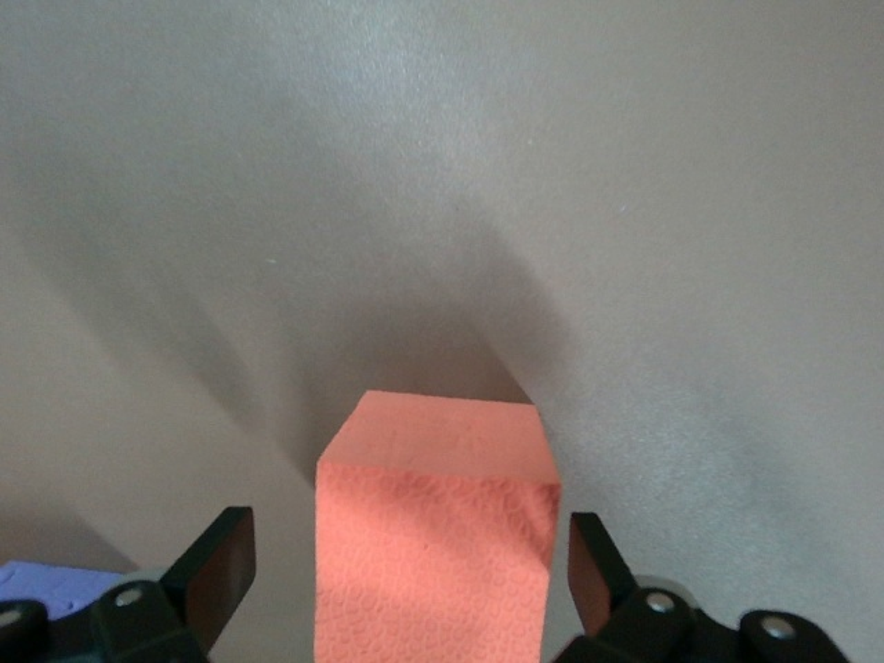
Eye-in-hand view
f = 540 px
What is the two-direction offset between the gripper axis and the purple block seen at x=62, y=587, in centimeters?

13.9 cm to the left and 3.8 cm down.

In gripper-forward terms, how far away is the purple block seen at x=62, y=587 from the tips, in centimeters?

About 3.8 cm.

